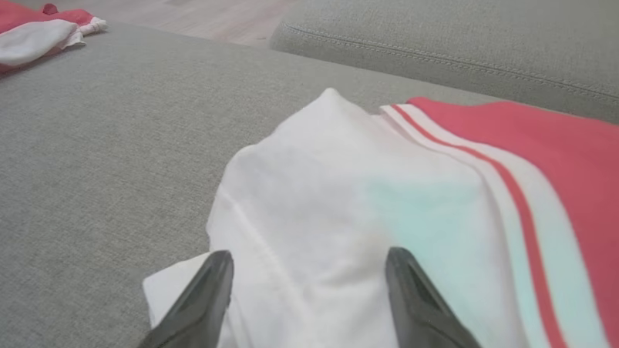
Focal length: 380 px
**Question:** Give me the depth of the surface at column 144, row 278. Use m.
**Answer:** Roughly 0.14 metres from the viewpoint.

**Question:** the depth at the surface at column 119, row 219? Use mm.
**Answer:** It's 169 millimetres away.

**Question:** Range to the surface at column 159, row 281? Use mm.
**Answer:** Maybe 133 millimetres.

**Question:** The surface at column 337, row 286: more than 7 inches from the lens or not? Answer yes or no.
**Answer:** no

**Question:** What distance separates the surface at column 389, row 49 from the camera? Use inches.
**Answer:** Looks like 19 inches.

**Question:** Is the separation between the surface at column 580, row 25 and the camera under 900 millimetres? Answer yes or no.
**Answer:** yes

